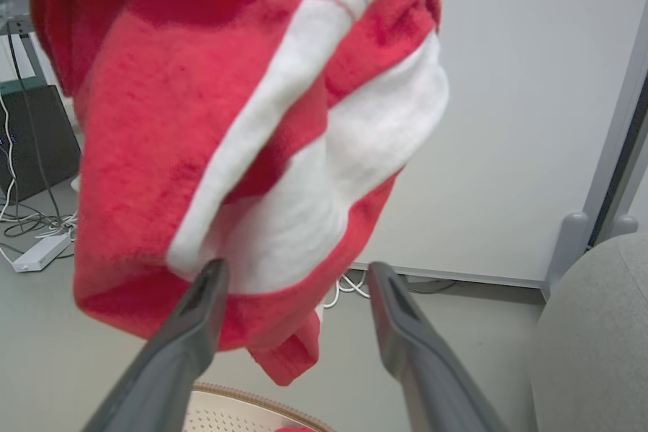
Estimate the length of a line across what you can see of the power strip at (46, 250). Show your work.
Real size: about 20.1 cm
Opposite edges: (18, 272), (67, 234)
Size in pixels = sqrt((67 - 18)^2 + (272 - 234)^2) = 62 px
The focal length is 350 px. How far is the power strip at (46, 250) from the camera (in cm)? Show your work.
Depth = focal length * real size / size in pixels = 350 * 20.1 / 62 = 113.5 cm
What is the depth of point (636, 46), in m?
0.48
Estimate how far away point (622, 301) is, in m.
0.33
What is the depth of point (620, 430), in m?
0.27
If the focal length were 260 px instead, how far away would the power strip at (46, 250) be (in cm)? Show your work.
Depth = focal length * real size / size in pixels = 260 * 20.1 / 62 = 84.3 cm
